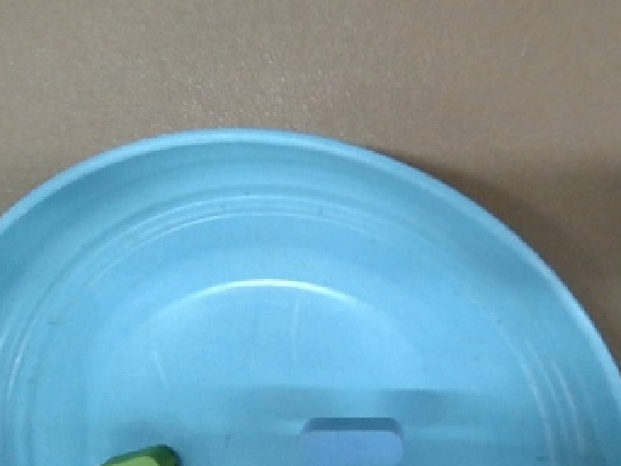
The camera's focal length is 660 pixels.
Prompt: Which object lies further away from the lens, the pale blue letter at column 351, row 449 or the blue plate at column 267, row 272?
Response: blue plate

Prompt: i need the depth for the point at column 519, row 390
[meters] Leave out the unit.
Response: 0.167

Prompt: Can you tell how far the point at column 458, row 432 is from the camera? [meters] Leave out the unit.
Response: 0.175

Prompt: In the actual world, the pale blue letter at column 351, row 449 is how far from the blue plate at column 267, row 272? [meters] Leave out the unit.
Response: 0.056

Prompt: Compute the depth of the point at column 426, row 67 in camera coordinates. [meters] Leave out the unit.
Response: 0.172

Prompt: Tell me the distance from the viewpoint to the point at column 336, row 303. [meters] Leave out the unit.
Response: 0.179

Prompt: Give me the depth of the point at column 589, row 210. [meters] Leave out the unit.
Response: 0.165

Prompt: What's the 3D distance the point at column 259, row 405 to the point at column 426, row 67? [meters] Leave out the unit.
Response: 0.103

